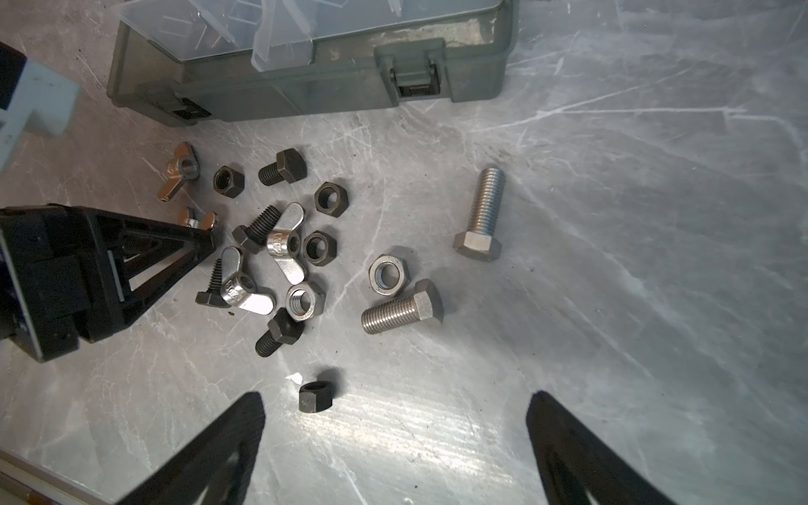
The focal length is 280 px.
To help a person at the camera spot the black hex nut near (x=315, y=392), should I tell them it's left or right of the long silver screw near (x=475, y=243)?
left

If the arm was aimed at the black hex nut near (x=315, y=392) but stopped at the long silver screw near (x=475, y=243), on which side of its target did it miss, left or right?
right

